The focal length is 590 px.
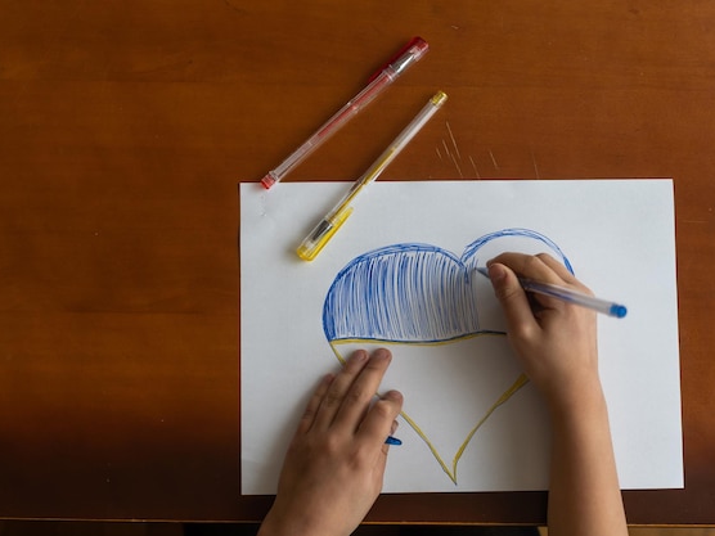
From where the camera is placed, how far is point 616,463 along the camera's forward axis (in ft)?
1.72

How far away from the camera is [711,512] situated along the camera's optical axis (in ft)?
1.70

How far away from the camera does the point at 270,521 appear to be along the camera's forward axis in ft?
1.69

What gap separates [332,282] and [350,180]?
0.09 m

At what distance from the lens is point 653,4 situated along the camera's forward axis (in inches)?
21.3

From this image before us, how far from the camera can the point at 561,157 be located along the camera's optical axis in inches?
21.1

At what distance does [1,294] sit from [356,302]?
32cm

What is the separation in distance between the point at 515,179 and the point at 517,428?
22cm

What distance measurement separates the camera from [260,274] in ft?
1.75

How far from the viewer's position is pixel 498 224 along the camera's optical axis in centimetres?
54

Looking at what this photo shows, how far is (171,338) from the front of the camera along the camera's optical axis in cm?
53

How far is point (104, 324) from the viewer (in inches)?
21.0

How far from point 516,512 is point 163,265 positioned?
38 centimetres

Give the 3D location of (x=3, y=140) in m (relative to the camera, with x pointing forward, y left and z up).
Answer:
(0.54, 0.32, 0.12)

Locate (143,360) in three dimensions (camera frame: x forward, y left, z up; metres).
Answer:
(0.53, 0.19, -0.08)

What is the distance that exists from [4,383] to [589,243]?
539mm

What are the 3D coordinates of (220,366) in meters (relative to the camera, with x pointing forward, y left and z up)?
(0.53, 0.12, -0.09)

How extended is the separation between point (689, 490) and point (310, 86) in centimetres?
50
